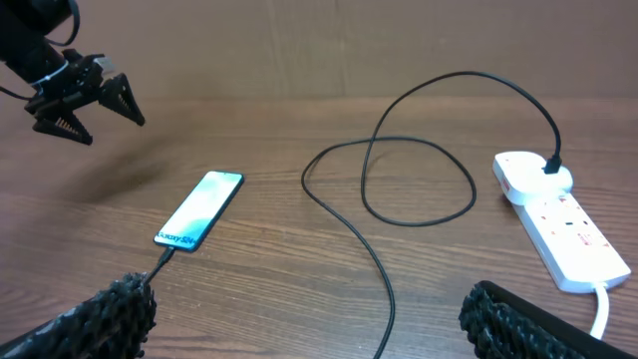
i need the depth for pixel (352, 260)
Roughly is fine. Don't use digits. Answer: Four hundred one millimetres.
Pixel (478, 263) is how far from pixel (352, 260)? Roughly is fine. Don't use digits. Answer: One hundred forty-five millimetres.
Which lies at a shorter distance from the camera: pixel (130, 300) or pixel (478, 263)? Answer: Pixel (130, 300).
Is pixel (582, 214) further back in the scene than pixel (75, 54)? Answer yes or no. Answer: No.
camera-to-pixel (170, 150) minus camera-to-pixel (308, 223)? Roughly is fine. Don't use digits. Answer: Two hundred seven millimetres.
